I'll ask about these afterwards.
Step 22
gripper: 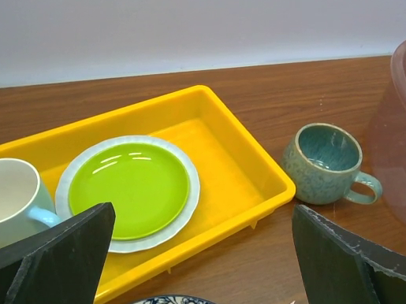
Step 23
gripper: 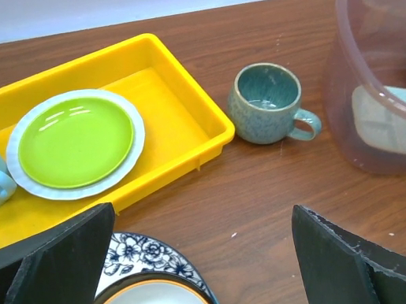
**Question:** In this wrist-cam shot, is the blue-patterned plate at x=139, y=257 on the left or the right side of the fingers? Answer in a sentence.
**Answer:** That's left.

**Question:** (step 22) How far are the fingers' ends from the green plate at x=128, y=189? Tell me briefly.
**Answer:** 29 centimetres from the fingertips.

